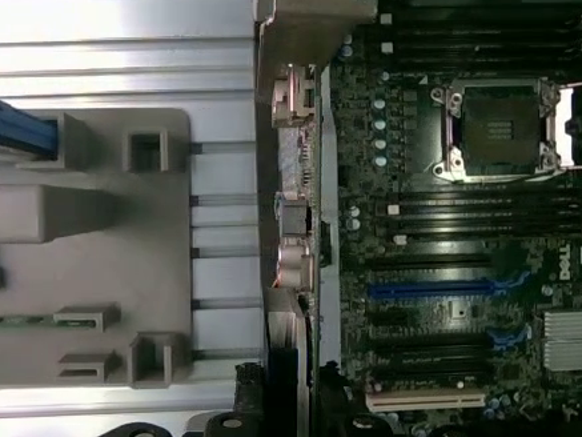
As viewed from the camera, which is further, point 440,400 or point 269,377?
point 440,400

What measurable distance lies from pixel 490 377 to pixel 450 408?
38mm

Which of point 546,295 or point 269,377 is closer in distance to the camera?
point 269,377

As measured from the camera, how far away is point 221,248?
40.4 centimetres

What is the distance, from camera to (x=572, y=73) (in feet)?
1.302

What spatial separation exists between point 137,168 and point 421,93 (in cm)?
21.2

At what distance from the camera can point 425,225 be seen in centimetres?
39.2

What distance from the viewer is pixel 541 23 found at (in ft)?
1.286

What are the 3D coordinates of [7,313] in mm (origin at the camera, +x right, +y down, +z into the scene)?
(-215, 72, 385)

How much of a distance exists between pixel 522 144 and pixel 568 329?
0.469 ft

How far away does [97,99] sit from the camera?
393 millimetres

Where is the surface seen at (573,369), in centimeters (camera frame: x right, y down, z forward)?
(21.2, 11.4, 40.2)

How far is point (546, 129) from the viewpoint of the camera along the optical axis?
39.4cm

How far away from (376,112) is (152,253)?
19.7 centimetres

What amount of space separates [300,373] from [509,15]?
35.4cm

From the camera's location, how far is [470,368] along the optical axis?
40.0 cm

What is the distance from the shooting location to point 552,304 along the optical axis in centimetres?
40.4

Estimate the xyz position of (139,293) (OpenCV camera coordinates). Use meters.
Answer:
(-0.116, 0.057, 0.394)

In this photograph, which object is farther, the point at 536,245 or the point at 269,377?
the point at 536,245

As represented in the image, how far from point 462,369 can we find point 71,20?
397 millimetres

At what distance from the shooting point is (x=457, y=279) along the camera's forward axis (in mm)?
396
